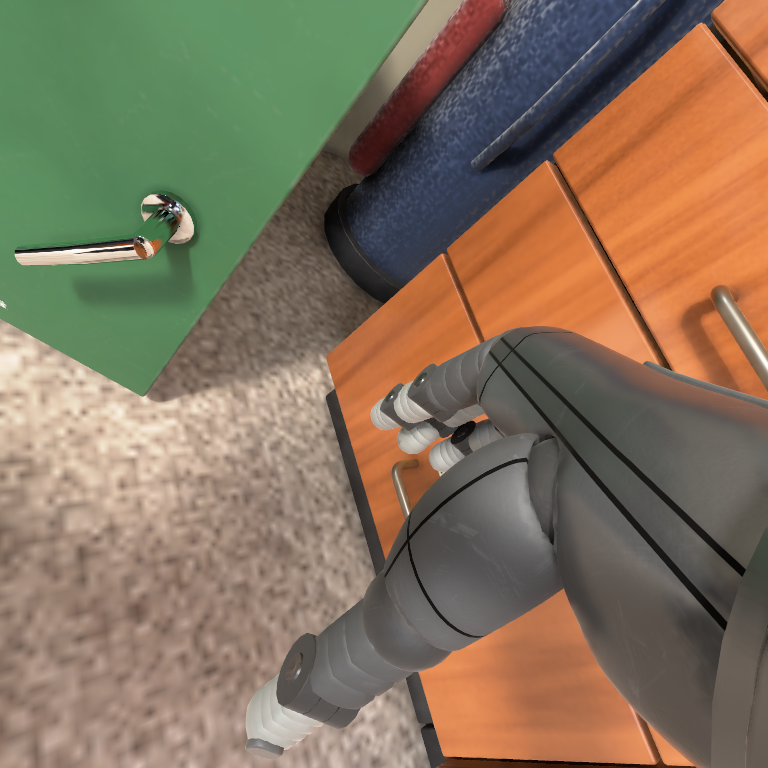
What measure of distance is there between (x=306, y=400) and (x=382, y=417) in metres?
0.57

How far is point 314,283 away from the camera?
0.87 metres

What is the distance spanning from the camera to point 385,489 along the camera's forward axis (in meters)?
0.55

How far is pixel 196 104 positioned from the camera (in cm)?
30.7

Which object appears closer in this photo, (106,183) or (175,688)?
(106,183)

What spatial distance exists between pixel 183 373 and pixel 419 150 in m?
0.51

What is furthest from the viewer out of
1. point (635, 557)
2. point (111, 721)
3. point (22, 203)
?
point (111, 721)

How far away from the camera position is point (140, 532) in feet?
1.68

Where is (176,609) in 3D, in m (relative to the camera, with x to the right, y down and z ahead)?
(-0.208, 0.227, 0.501)

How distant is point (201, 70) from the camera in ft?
0.96

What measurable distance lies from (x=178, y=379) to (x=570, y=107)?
637 millimetres

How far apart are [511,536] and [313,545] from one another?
0.60 m

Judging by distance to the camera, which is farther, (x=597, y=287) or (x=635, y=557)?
(x=597, y=287)

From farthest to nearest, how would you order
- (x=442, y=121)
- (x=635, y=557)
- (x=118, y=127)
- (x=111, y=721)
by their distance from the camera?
(x=442, y=121) > (x=111, y=721) > (x=118, y=127) > (x=635, y=557)

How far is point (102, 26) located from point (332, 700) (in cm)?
35.8

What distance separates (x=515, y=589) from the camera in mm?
75

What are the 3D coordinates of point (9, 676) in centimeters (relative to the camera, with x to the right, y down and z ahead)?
(-30.3, 23.6, 40.3)

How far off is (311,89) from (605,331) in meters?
0.26

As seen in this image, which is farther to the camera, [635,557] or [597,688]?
[597,688]

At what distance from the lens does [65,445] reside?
50.6 centimetres

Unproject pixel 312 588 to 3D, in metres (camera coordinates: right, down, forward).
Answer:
(-0.087, 0.248, 0.604)

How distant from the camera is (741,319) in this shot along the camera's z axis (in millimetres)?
284

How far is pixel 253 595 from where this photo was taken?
556 mm
